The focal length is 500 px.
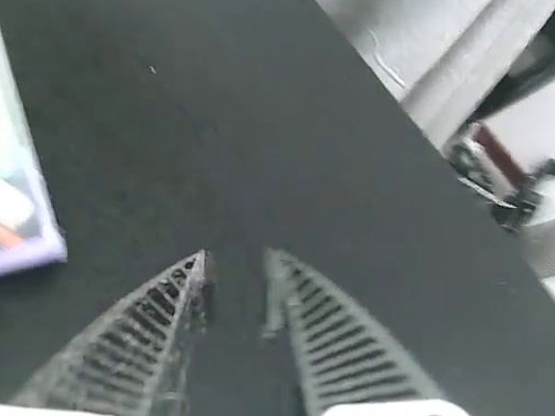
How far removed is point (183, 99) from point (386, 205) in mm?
193

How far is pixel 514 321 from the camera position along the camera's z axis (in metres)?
0.462

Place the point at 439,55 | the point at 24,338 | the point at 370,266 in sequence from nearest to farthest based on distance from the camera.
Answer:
the point at 24,338, the point at 370,266, the point at 439,55

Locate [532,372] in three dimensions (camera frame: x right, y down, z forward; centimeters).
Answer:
(21.7, 14.0, 44.8)

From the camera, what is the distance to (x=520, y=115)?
1.642m

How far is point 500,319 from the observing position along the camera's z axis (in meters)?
0.453

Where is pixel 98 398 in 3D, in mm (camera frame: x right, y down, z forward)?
(-31, 33, 87)

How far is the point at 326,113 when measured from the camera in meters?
0.443

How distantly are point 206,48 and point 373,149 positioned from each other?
173mm

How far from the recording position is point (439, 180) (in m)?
0.486

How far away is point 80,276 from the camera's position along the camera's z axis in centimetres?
29.5

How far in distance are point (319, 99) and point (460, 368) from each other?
250mm

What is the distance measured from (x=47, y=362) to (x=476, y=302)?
34.4cm

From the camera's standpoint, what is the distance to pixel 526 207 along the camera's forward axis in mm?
1413

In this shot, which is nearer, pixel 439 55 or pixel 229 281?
pixel 229 281

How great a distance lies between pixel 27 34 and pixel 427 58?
44.8cm

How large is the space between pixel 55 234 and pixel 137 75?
5.28 inches

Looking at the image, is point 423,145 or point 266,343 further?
point 423,145

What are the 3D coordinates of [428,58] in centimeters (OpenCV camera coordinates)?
(18.1, -18.0, 60.5)

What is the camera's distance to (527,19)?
588 millimetres

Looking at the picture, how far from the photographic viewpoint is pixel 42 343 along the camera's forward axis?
274mm

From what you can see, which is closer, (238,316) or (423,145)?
(238,316)

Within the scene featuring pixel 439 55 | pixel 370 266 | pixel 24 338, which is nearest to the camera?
pixel 24 338
